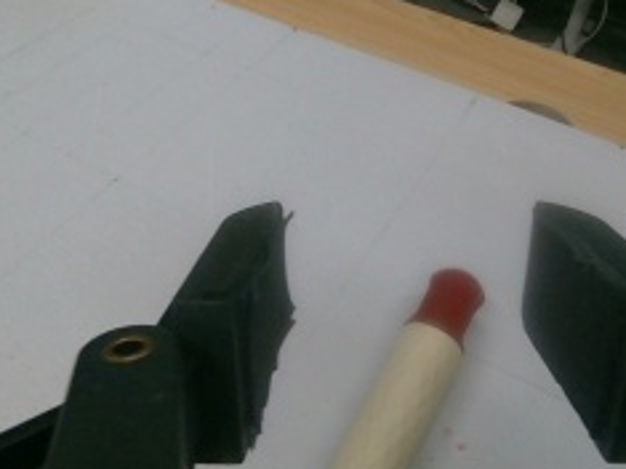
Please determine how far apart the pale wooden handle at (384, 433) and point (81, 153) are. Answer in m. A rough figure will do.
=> 0.20 m
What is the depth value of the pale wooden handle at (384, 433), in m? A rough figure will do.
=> 0.17 m
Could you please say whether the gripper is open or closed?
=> It is open.
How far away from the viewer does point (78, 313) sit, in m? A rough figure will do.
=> 0.23 m
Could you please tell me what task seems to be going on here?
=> The gripper seems to be getting into position to pick up a pale rod with a red end.
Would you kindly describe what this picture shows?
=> Two dark gripper fingers are positioned around a pale, wooden-looking rod with a red tip on a whitish surface, with a light wood-coloured edge in the background.
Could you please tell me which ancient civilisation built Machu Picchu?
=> The Inca civilisation
